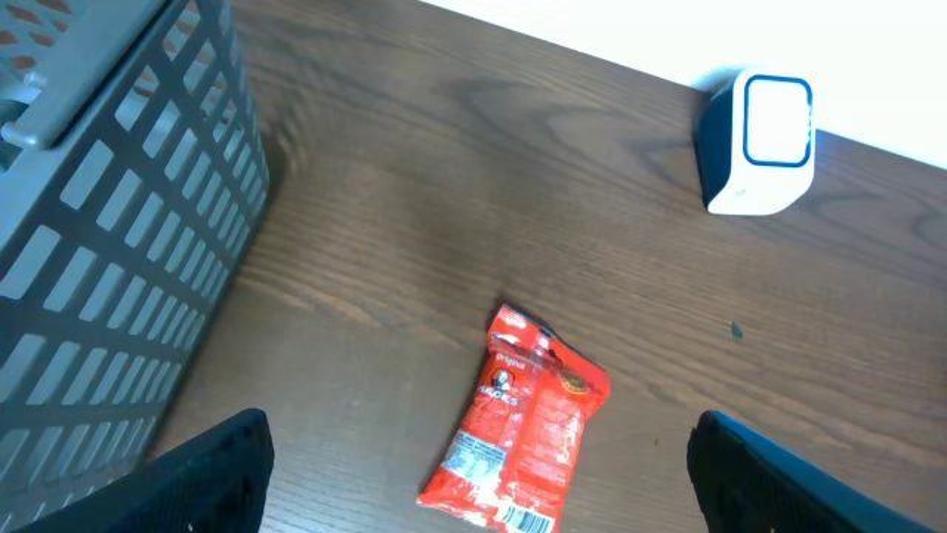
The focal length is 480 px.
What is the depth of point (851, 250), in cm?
51.3
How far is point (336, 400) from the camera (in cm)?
38.9
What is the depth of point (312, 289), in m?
0.41
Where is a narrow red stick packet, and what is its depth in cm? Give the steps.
Position in the image: (500, 480)
Endpoints: (469, 407), (578, 453)
Span in the image = sqrt((578 - 469)**2 + (453 - 407)**2) = 118 px
Physical span ~ 9.3 cm
Depth = focal length * physical span / span in the image = 480 * 9.3 / 118 = 37.8 cm
